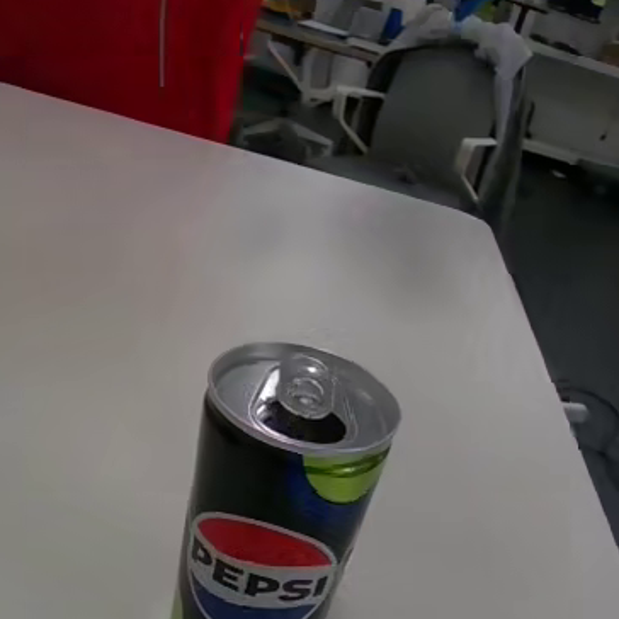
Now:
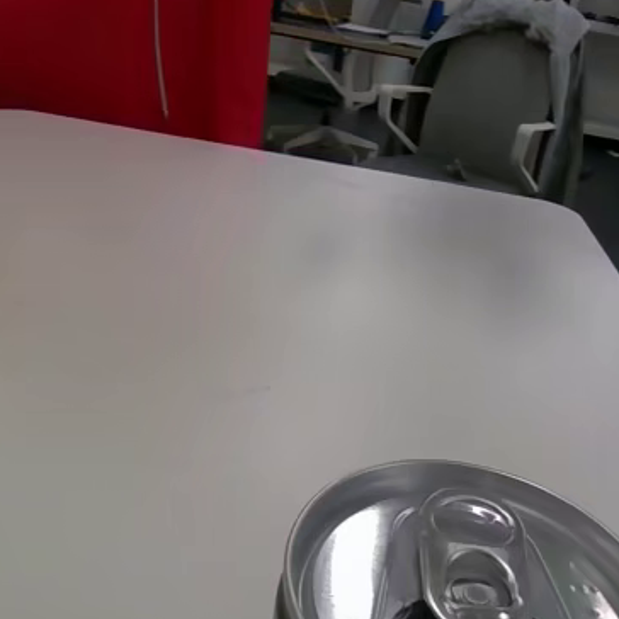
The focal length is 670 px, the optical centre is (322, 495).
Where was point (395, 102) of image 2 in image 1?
[350, 103]
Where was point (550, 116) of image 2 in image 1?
[492, 133]
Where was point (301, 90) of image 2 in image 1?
[261, 81]
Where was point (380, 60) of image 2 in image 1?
[338, 60]
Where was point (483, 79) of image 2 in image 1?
[433, 90]
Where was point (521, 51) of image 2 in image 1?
[469, 69]
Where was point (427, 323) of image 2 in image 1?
[343, 302]
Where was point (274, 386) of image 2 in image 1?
[214, 338]
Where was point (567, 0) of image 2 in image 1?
[518, 24]
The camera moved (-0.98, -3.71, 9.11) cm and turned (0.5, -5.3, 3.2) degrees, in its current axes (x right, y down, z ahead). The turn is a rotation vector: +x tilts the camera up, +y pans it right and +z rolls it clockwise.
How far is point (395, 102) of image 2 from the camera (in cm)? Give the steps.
In image 1: (350, 103)
Lens distortion: small
Without the rotation = (350, 103) rotated by (-0.5, 5.3, -3.2) degrees = (390, 106)
Shift in x = 390 − 395 = -5 px, too small to triangulate
Estimated depth ≈ 249.4 cm
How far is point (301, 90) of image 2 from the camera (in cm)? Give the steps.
In image 1: (261, 81)
Lens distortion: small
Without the rotation = (261, 81) rotated by (-0.5, 5.3, -3.2) degrees = (301, 94)
Shift in y = 94 − 90 = 4 px, too small to triangulate
Estimated depth ≈ 369.6 cm
